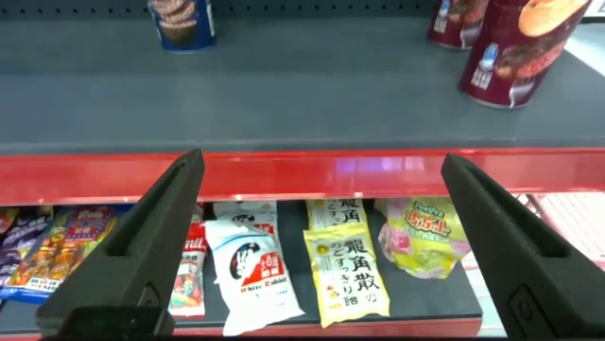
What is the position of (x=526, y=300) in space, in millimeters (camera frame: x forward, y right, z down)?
(83, 60, 33)

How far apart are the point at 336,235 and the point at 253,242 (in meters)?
0.171

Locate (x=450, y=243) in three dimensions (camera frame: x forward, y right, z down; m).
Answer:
(0.529, 0.254, 0.114)

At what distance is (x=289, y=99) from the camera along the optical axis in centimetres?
28.9

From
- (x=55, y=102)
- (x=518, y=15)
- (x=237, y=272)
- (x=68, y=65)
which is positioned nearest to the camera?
(x=518, y=15)

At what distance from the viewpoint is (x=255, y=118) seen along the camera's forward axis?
0.875 ft

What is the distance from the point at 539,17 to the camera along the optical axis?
0.229 meters

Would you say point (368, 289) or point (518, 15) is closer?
point (518, 15)

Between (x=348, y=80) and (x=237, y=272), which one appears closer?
(x=348, y=80)

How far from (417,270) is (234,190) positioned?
1.540 feet

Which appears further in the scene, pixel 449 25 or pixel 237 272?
pixel 237 272

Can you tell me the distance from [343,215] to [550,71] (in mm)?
427

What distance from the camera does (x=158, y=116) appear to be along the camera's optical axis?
0.272m

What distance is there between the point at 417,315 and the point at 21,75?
0.654 metres

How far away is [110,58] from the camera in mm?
359

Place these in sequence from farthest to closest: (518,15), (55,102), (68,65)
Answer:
(68,65) → (55,102) → (518,15)

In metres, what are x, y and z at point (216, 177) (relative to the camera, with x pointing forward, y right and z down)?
(0.240, -0.064, 0.001)

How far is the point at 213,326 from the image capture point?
529 mm

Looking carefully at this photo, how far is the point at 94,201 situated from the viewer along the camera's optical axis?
0.247 metres

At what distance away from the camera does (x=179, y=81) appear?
316mm

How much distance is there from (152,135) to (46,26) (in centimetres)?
35.1

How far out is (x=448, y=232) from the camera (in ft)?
1.692

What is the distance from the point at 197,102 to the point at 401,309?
49.2cm
